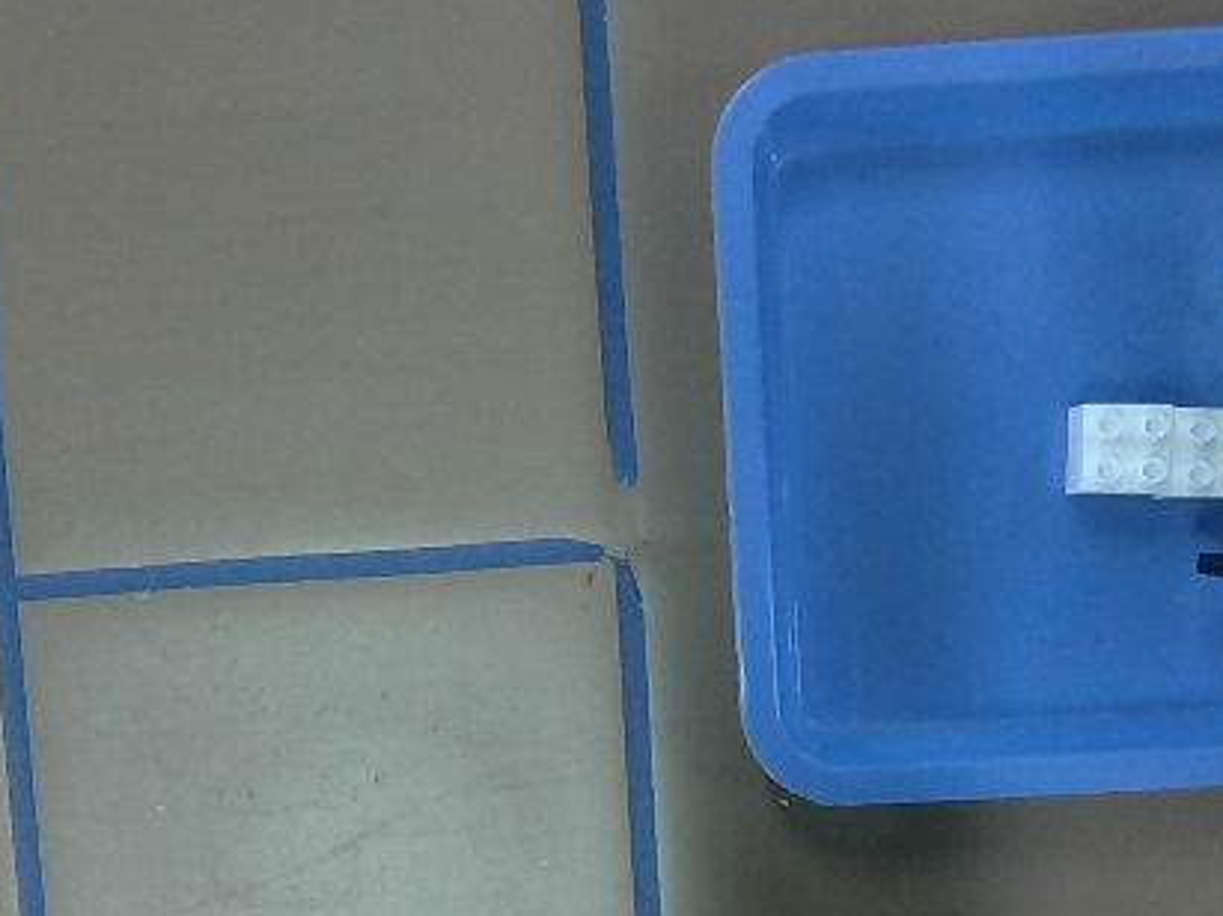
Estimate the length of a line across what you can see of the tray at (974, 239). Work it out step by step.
Physical span: about 26.2 cm
Edge pixels: (1103, 35), (1150, 786)
Span in the image = sqrt((1150 - 1103)^2 + (786 - 35)^2) = 752 px
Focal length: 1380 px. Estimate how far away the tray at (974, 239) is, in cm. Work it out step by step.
Depth = focal length * physical span / span in the image = 1380 * 26.2 / 752 = 48.1 cm
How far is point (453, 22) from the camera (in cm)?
51.5
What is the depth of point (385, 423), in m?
0.526
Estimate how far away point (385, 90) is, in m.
0.517
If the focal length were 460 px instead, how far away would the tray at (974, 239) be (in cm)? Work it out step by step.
Depth = focal length * physical span / span in the image = 460 * 26.2 / 752 = 16.0 cm
